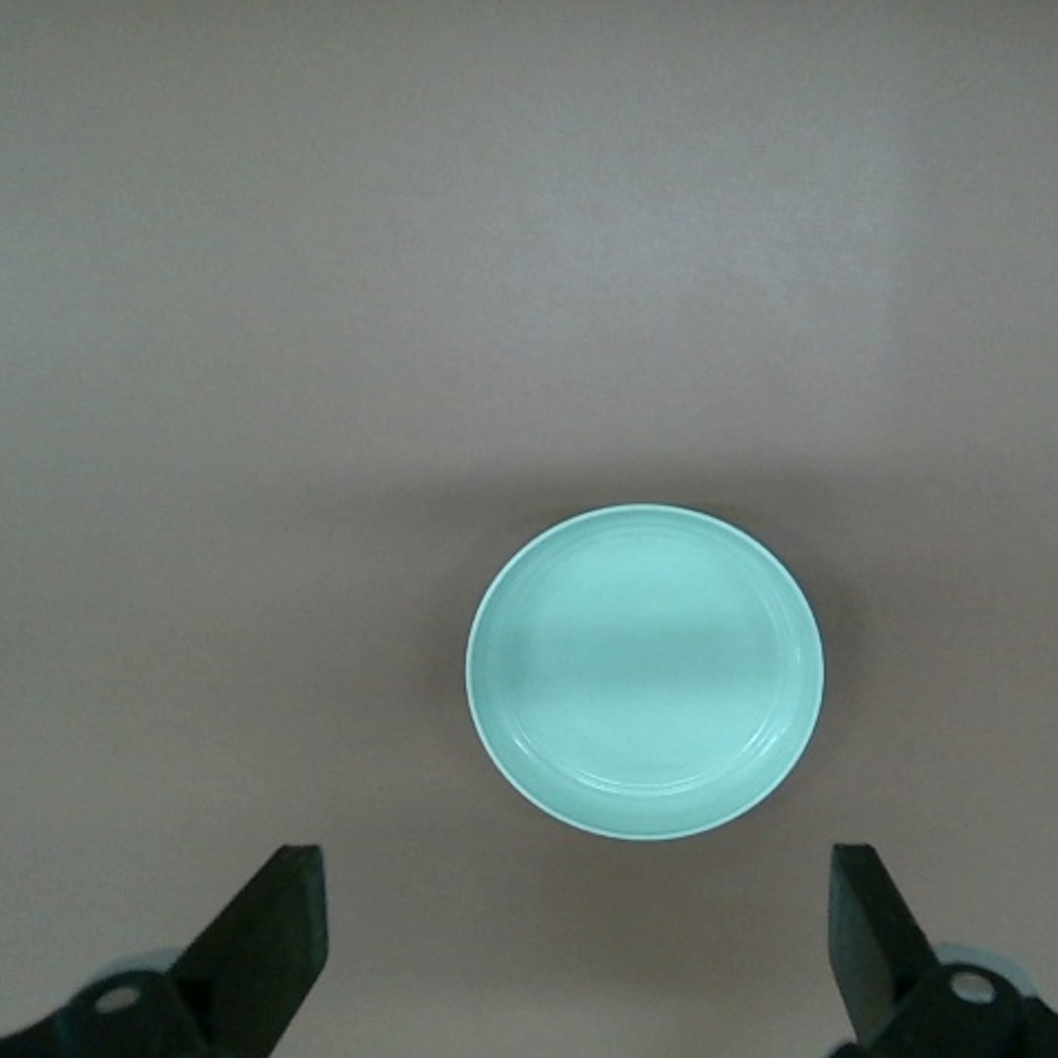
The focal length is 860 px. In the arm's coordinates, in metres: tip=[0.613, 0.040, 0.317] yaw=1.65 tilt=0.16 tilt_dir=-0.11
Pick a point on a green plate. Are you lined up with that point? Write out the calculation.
Green plate: at (643, 661)
Spot straight below the gripper: (630, 516)
Error right in the picture ≈ 0.005 m
Error up in the picture ≈ -0.087 m
Picture right, in the arm's axes = (cos(yaw), sin(yaw)) = (cos(1.65), sin(1.65)) = (-0.079, 0.997)
Picture up, in the arm's axes = (-sin(yaw), cos(yaw)) = (-0.997, -0.079)
Move = error right × picture right + error up × picture up = 0.005 × (-0.079, 0.997) + (-0.087) × (-0.997, -0.079) = (0.086, 0.012) m
Goal = tip + move = (0.613, 0.040) + (0.086, 0.012) = (0.699, 0.052) m
Distance to move = √(0.086² + 0.012²) = 0.087 m
Lined up (within 0.02 m)? 0.087 ≥ 0.02, so no
